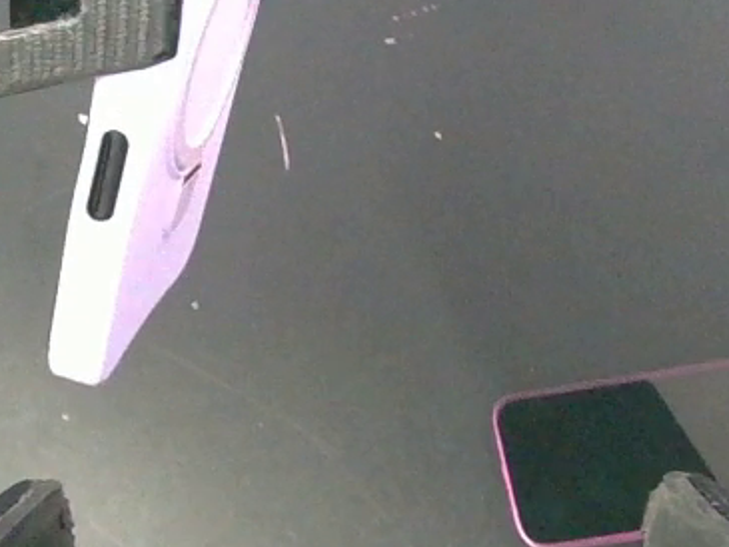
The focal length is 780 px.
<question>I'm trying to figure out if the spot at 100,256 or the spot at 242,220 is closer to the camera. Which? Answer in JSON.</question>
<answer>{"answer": "spot at 100,256"}</answer>
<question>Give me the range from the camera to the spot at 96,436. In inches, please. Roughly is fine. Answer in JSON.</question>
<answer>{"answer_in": 15}</answer>
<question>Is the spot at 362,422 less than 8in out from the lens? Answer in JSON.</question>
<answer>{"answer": false}</answer>
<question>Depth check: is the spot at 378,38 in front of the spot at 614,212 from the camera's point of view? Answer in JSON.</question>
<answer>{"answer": false}</answer>
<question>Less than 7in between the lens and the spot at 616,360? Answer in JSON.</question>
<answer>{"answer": false}</answer>
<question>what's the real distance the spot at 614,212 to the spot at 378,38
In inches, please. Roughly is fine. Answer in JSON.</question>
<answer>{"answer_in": 7}</answer>
